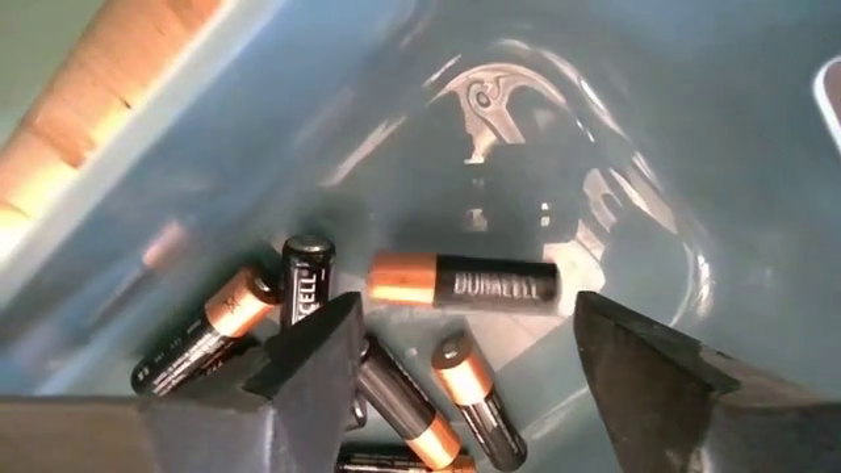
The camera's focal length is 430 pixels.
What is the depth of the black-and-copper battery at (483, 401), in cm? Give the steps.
Actual size ≈ 1.2 cm
Edge pixels: (462, 414), (496, 394)
Apparent size = √((496 - 462)² + (414 - 394)²) = 39 px
Depth = focal length × actual size / apparent size = 430 × 1.2 / 39 = 13.2 cm
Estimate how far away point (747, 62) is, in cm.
10.9
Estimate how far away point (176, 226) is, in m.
0.116
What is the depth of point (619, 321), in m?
0.086
